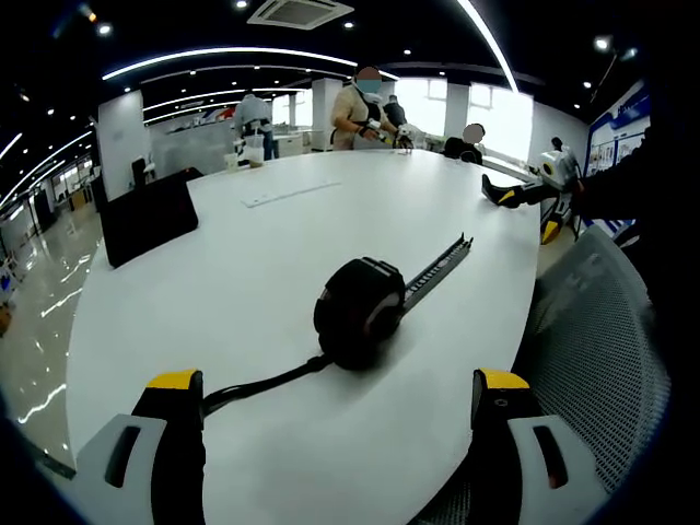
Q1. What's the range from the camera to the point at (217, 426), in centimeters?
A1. About 13.8 cm from the camera.

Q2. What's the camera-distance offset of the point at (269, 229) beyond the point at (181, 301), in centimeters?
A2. That's about 16.9 cm.

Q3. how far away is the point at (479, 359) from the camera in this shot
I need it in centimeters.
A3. Depth: 20.4 cm.

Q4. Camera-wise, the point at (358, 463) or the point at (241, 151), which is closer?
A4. That's the point at (358, 463).

